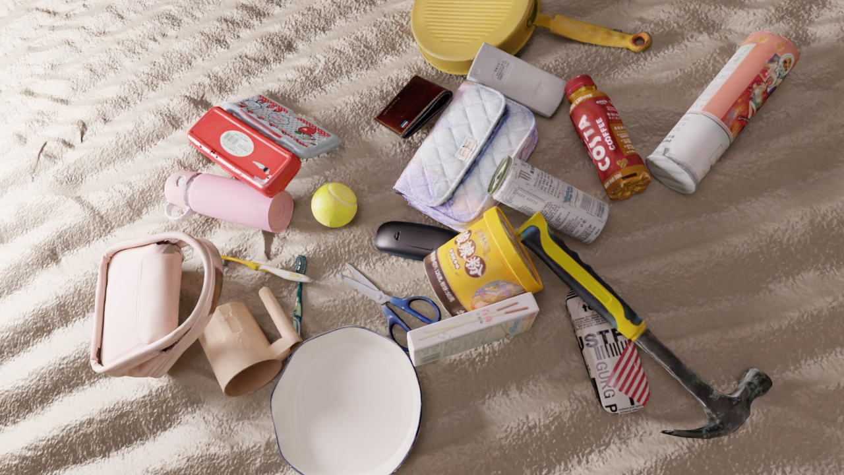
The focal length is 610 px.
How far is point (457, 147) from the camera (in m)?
0.795
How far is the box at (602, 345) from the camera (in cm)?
72.4
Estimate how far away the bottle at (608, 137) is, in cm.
80.0
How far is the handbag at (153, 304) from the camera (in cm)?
83.8
